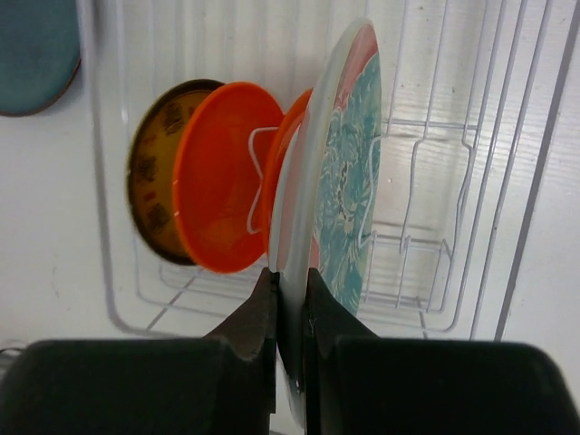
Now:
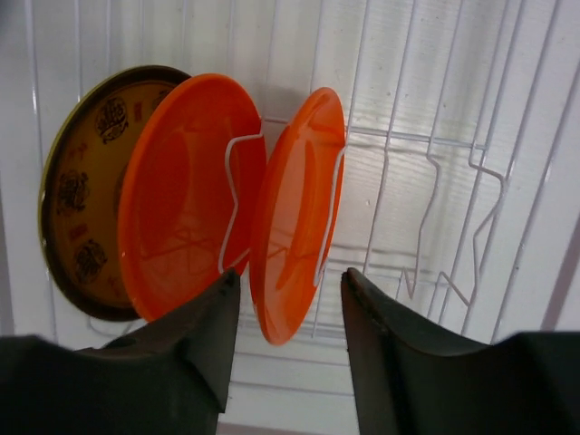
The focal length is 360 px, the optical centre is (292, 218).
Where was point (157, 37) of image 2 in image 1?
[208, 57]
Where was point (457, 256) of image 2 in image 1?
[477, 227]
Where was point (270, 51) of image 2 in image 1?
[297, 58]
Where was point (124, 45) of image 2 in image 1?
[185, 66]
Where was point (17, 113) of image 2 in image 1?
[112, 126]
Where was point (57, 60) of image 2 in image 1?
[138, 83]
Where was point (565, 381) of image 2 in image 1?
on the gripper
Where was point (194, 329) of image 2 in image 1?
on the gripper
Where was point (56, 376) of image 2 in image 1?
on the gripper
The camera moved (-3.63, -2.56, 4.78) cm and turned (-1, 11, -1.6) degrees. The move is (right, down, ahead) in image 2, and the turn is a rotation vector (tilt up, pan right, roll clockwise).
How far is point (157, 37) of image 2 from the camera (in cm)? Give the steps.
Match in image 1: (208, 57)
Lens distortion: small
With the camera's turn undone = (208, 57) rotated by (1, -11, 1.6) degrees = (135, 35)
Disparity in x = 135 - 157 = -22 px
Pixels from centre = 135 - 292 = -157 px
Depth = (focal length · move right - pixels from centre · move ahead) / disparity = (360 · (-3.63) - (-157) · 4.78) / (-22) = (-1306.8 - (-750.46)) / (-22) = -556.34 / (-22) = 25.3 cm
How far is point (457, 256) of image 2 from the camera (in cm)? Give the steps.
Match in image 1: (477, 227)
Lens distortion: small
With the camera's turn undone = (477, 227) rotated by (1, -11, 1.6) degrees = (396, 224)
Disparity in x = 396 - 457 = -61 px
Pixels from centre = 396 - 292 = 104 px
Depth = (focal length · move right - pixels from centre · move ahead) / disparity = (360 · (-3.63) - 104 · 4.78) / (-61) = (-1306.8 - 497.12) / (-61) = -1803.92 / (-61) = 29.6 cm
